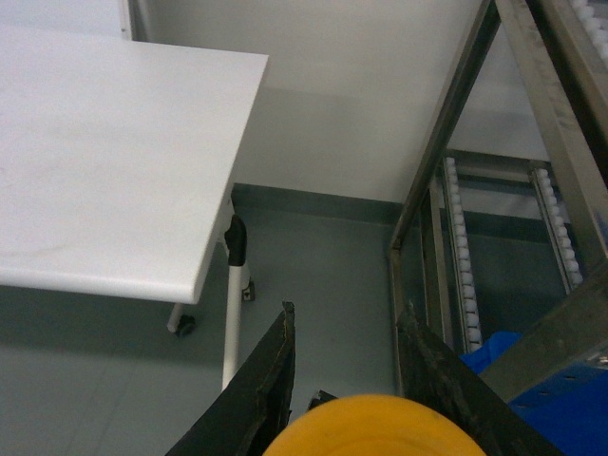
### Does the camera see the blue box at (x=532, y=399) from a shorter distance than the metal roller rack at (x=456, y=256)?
Yep.

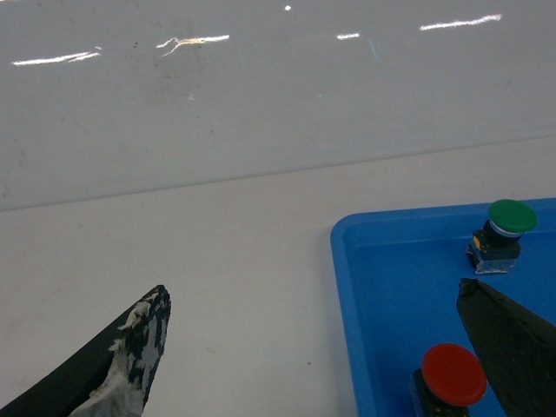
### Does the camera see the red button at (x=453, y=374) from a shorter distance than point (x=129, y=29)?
Yep.

